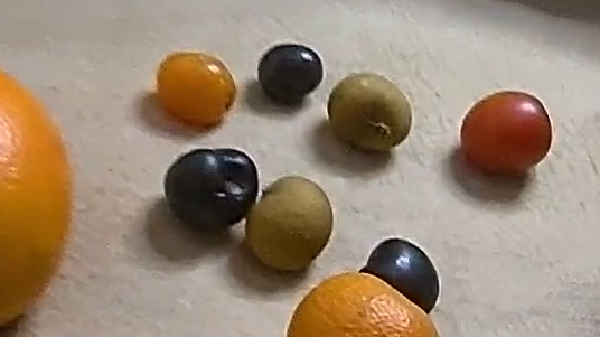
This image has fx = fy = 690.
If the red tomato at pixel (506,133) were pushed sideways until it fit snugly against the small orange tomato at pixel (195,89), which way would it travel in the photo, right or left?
Left.
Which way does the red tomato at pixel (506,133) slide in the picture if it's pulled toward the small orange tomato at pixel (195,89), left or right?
Left.
